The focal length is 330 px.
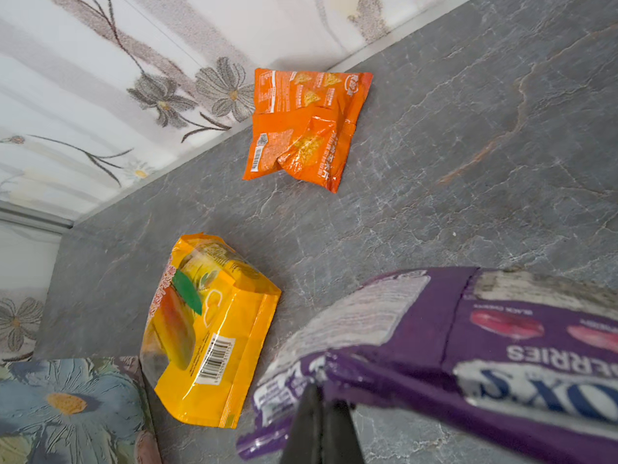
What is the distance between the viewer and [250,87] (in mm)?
472

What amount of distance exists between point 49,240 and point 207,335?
67.6 cm

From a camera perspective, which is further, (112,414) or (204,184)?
(204,184)

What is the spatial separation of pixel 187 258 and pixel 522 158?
33.5 centimetres

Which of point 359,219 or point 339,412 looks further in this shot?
point 359,219

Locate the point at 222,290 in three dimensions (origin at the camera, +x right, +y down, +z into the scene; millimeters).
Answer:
(-87, 54, 339)

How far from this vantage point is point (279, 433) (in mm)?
111

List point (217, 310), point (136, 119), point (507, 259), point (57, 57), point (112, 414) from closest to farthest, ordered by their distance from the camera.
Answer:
point (507, 259) < point (217, 310) < point (112, 414) < point (57, 57) < point (136, 119)

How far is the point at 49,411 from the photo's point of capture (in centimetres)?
32.2

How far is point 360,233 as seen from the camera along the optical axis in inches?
12.92

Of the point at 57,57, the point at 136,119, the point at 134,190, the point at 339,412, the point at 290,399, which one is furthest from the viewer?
the point at 134,190

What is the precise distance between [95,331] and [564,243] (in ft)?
2.154

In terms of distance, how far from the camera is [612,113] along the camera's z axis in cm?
23.2

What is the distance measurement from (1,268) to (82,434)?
1.847 ft

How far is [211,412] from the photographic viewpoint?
326 mm

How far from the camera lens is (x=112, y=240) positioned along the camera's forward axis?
0.630m

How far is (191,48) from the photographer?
41.6cm

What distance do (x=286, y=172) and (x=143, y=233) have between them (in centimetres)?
32.4

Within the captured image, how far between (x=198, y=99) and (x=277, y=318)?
32.9 cm

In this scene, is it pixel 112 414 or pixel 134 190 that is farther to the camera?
pixel 134 190

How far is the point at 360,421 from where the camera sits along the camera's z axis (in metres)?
0.281

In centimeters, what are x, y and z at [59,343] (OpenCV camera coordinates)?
(-46.6, 19.4, 63.9)

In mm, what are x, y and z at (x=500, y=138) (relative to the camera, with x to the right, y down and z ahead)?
(163, -74, 273)
